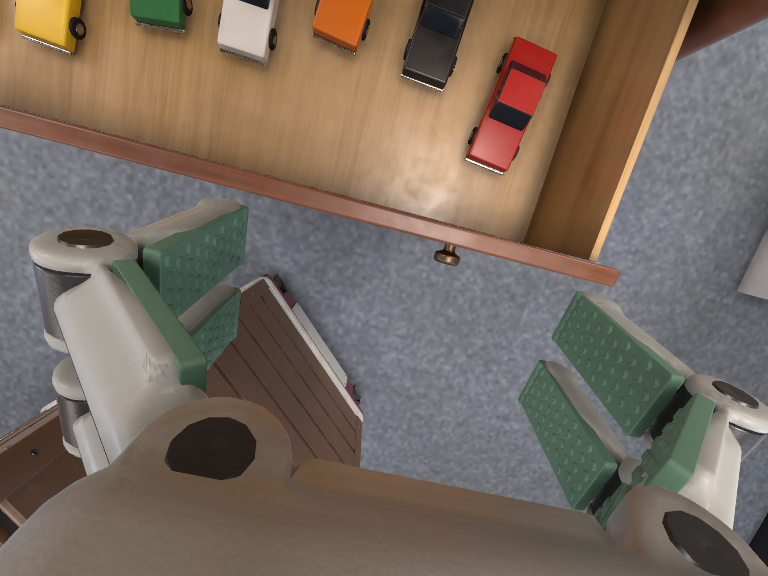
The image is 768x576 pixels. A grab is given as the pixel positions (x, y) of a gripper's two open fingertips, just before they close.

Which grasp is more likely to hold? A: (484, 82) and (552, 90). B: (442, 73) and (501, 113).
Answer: A

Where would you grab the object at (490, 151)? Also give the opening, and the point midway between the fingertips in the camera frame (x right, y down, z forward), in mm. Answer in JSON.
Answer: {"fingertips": [[476, 92], [536, 126]], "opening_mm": 85, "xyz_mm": [149, -216, 432]}

